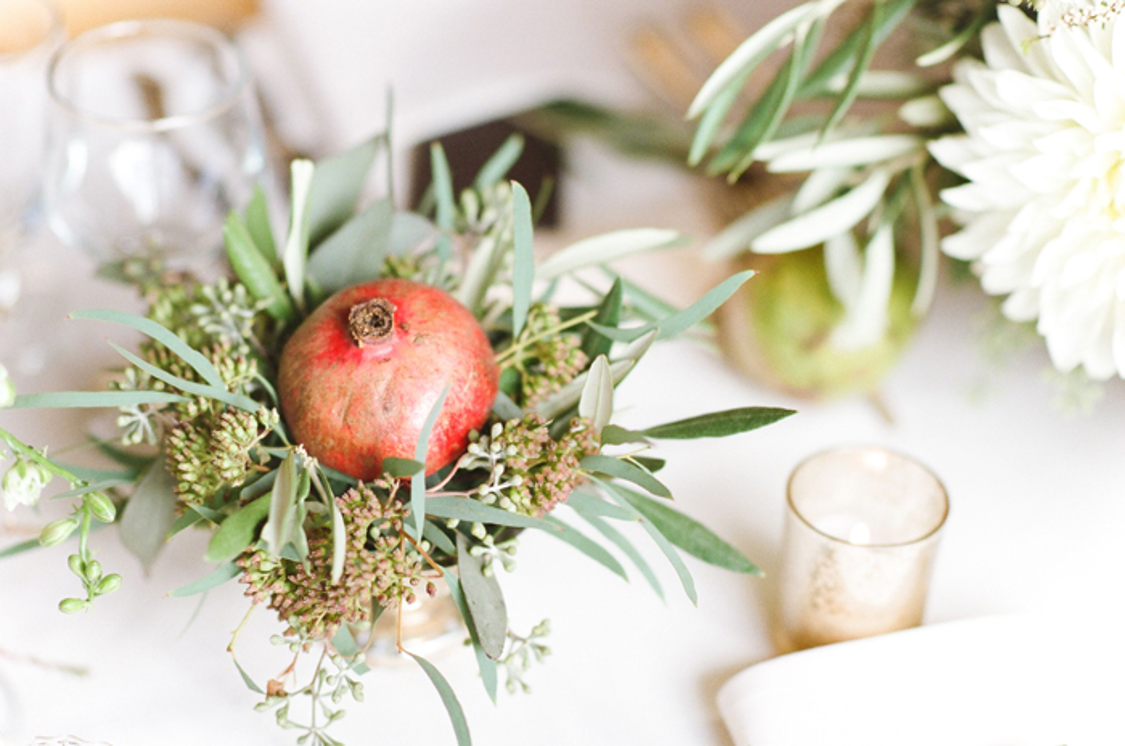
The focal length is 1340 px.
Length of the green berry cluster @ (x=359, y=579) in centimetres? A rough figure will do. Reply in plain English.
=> The estimated length of the green berry cluster @ (x=359, y=579) is 6 centimeters.
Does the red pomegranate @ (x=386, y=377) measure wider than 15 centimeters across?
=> No.
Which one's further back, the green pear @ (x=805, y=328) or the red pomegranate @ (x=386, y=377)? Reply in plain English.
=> Of the green pear @ (x=805, y=328) and the red pomegranate @ (x=386, y=377), the one sitting further away is the green pear.
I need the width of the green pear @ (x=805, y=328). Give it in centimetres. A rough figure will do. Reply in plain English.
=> The green pear @ (x=805, y=328) has a width of 7 centimeters.
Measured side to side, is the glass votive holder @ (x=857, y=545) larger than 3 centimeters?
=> Yes.
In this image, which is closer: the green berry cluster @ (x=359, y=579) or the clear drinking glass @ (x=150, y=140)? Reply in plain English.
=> Depth-wise, of the green berry cluster @ (x=359, y=579) and the clear drinking glass @ (x=150, y=140), the nearer is the green berry cluster.
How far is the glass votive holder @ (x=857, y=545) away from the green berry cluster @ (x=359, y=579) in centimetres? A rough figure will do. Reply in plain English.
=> The green berry cluster @ (x=359, y=579) lies at a distance from the glass votive holder @ (x=857, y=545) of about 17 centimeters.
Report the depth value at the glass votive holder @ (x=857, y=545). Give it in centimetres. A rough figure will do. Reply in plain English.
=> In camera coordinates, the glass votive holder @ (x=857, y=545) has a depth of 47 centimeters.
